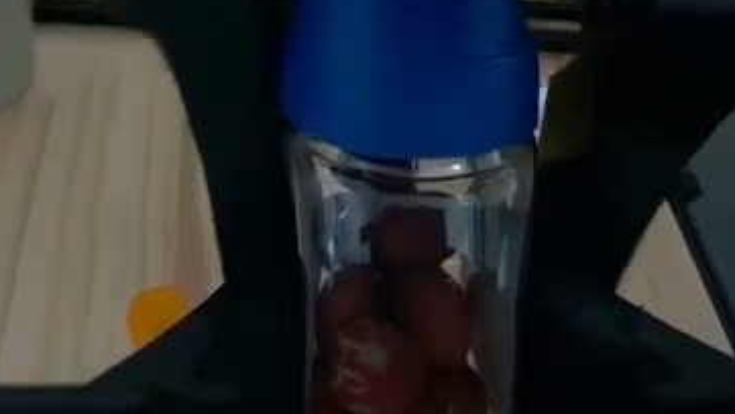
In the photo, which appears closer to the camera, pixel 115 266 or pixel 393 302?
pixel 393 302

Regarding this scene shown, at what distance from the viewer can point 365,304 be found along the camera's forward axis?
0.081m

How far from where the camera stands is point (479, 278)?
82 mm

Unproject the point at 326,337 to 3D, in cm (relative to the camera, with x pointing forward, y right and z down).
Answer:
(8.2, -0.5, 1.6)

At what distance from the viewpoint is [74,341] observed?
15.47 inches

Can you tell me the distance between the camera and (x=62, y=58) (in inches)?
19.72

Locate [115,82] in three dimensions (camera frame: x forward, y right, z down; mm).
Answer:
(497, -196, -96)

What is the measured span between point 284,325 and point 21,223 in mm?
411

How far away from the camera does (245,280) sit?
0.276 feet

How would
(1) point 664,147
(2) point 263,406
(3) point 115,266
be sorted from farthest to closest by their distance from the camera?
(3) point 115,266
(1) point 664,147
(2) point 263,406

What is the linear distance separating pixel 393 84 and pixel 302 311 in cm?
3.2

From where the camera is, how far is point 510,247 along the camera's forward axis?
83mm

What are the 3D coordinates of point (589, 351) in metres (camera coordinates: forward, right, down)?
(0.072, 0.023, 0.015)

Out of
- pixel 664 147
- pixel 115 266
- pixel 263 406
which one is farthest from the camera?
pixel 115 266

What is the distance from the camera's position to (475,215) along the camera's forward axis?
79 millimetres

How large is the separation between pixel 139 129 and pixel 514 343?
0.441 m

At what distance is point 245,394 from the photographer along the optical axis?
60 millimetres

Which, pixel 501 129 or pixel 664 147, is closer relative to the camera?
pixel 501 129

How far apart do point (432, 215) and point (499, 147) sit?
0.036ft

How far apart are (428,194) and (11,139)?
1.511ft

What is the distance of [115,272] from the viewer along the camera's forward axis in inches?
16.52
